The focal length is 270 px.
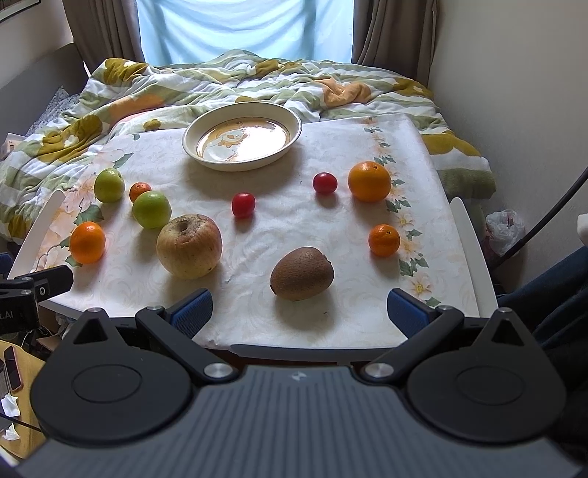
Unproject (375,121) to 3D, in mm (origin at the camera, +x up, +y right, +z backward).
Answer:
(207, 154, -498)

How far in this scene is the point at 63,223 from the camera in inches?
13.13

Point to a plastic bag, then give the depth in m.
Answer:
(504,230), 0.654 m

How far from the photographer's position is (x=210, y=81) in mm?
954

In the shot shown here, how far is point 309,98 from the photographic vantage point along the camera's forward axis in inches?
32.88

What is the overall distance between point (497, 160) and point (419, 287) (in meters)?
0.796

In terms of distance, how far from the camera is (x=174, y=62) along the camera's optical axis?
1.388 m

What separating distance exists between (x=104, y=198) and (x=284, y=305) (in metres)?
0.314

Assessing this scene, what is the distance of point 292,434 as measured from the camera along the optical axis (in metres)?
0.038

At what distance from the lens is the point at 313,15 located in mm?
1211

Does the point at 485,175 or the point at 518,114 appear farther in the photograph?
the point at 518,114

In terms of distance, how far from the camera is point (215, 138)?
44.8 centimetres

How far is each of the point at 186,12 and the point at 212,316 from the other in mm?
1708

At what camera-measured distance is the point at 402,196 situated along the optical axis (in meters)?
0.370

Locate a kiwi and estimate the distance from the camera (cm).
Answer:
(302, 273), 25.2 cm

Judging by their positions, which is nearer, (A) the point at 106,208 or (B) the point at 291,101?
(A) the point at 106,208

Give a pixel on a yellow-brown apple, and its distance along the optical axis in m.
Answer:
[189, 245], 0.247 m

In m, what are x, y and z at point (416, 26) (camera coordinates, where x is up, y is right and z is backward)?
(1.055, 0.630, -1.060)

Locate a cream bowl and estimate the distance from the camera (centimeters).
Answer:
[242, 136], 45.1 centimeters

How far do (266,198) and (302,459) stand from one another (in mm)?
343

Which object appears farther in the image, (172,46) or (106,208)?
(172,46)
